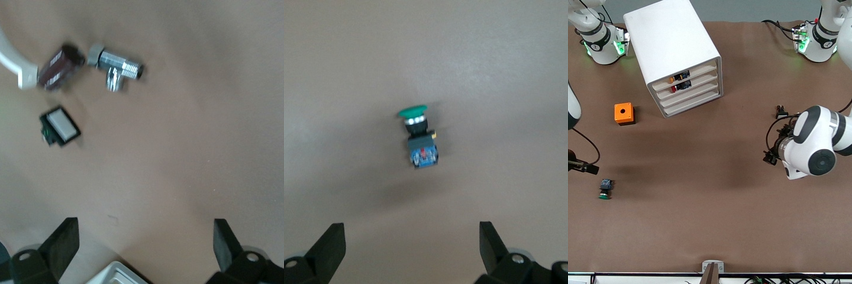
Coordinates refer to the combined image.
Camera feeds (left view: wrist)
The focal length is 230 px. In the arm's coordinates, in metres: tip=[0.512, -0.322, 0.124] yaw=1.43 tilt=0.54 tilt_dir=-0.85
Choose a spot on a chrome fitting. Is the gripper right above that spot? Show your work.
Chrome fitting: pixel (116, 63)
Spot straight below the gripper: (191, 148)
Gap right in the picture ≈ -0.078 m
Gap up in the picture ≈ 0.096 m
Picture right, in the arm's axes = (cos(yaw), sin(yaw)) = (cos(1.43), sin(1.43)) = (0.140, 0.990)
Picture up, in the arm's axes = (-sin(yaw), cos(yaw)) = (-0.990, 0.140)
Move = gap right × picture right + gap up × picture up = -0.078 × (0.140, 0.990) + 0.096 × (-0.990, 0.140) = (-0.106, -0.064) m
Goal = tip + move = (0.512, -0.322) + (-0.106, -0.064) = (0.406, -0.386) m
Distance to move = √((-0.106)² + (-0.064)²) = 0.124 m
Lined up (within 0.02 m)? 0.124 ≥ 0.02, so no
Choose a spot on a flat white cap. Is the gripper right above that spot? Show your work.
Flat white cap: pixel (59, 125)
Spot straight below the gripper: (191, 148)
Gap right in the picture ≈ -0.177 m
Gap up in the picture ≈ 0.011 m
Picture right, in the arm's axes = (cos(yaw), sin(yaw)) = (cos(1.43), sin(1.43)) = (0.140, 0.990)
Picture up, in the arm's axes = (-sin(yaw), cos(yaw)) = (-0.990, 0.140)
Move = gap right × picture right + gap up × picture up = -0.177 × (0.140, 0.990) + 0.011 × (-0.990, 0.140) = (-0.036, -0.174) m
Goal = tip + move = (0.512, -0.322) + (-0.036, -0.174) = (0.476, -0.496) m
Distance to move = √((-0.036)² + (-0.174)²) = 0.178 m
Lined up (within 0.02 m)? 0.178 ≥ 0.02, so no
